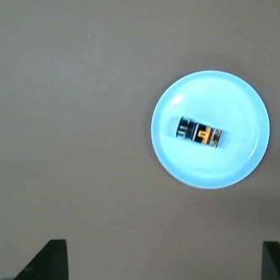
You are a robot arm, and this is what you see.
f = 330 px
direct distance the round light-blue plate at column 244, row 149–pixel column 183, row 158:
3.9 inches.
direct distance pixel column 268, row 25–the tiny black-bodied orange switch at column 198, row 133:
8.1 inches.
direct distance pixel column 179, row 222–pixel column 172, row 233:
0.9 inches.
direct distance pixel column 41, row 245–pixel column 265, row 149:
16.2 inches.
lens-to-round light-blue plate at column 244, row 149 distance:
20.2 inches.
measured depth of the tiny black-bodied orange switch at column 198, row 133:
19.4 inches.
